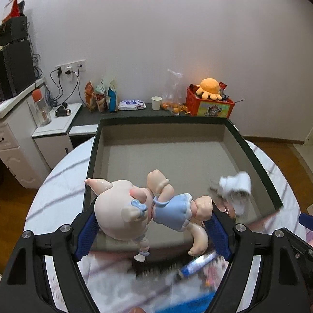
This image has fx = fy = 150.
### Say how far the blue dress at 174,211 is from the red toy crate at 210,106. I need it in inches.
39.9 inches

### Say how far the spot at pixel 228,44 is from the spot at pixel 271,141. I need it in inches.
59.9 inches

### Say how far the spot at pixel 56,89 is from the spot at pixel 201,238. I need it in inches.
50.9 inches

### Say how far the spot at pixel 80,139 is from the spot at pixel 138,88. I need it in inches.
22.3 inches

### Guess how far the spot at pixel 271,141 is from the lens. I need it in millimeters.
1651 millimeters

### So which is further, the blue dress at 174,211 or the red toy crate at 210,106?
The red toy crate

